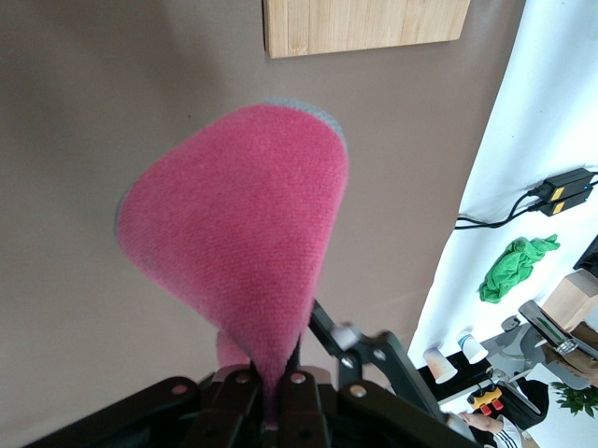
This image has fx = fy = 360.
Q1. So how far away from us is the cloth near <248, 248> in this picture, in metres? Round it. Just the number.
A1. 0.13

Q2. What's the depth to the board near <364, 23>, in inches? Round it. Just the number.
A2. 15

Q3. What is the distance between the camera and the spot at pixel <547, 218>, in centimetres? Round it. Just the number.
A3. 85

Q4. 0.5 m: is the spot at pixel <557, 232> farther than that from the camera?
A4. yep

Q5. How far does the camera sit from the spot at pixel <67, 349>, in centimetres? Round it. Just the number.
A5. 52

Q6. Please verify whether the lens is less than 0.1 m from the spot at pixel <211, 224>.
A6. nope

